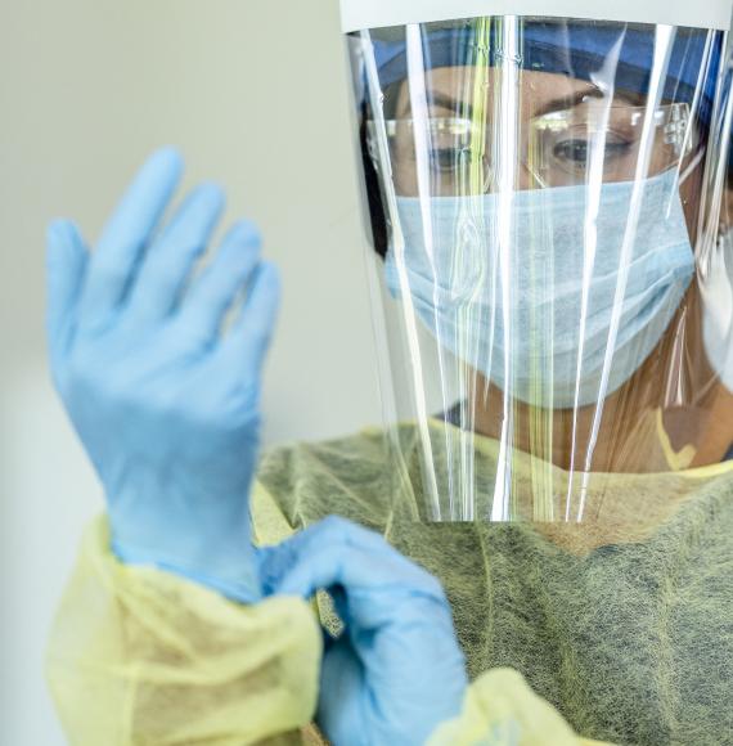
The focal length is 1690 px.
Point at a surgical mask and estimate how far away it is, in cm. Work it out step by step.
Position in the image: (548, 283)
Edges: (389, 283), (689, 283)
Size in pixels = 689 - 389 = 300 px
Real size ≈ 16.1 cm
Distance from the camera = focal length * real size / size in pixels = 1690 * 16.1 / 300 = 90.7 cm
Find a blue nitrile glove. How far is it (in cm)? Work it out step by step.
Position in the image: (167, 373)
Edges: (148, 161), (198, 582)
Size in pixels = sqrt((198 - 148)^2 + (582 - 161)^2) = 424 px
Real size ≈ 17.9 cm
Distance from the camera = focal length * real size / size in pixels = 1690 * 17.9 / 424 = 71.3 cm
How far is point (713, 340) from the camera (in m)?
0.97
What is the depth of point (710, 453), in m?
0.99
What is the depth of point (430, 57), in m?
0.92
